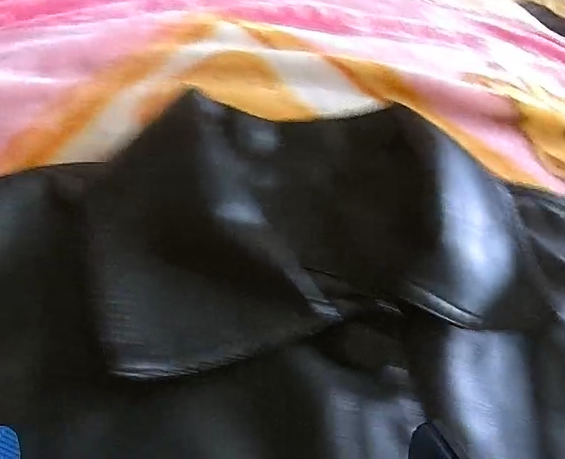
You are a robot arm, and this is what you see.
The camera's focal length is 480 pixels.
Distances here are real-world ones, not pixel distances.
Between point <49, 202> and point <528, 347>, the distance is 0.208m.
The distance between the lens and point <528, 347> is 0.183m.
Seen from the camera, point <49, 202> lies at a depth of 0.177m.
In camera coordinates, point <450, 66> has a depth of 0.403m.
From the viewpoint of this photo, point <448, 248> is 0.186m away.
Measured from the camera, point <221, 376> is 0.151m away.
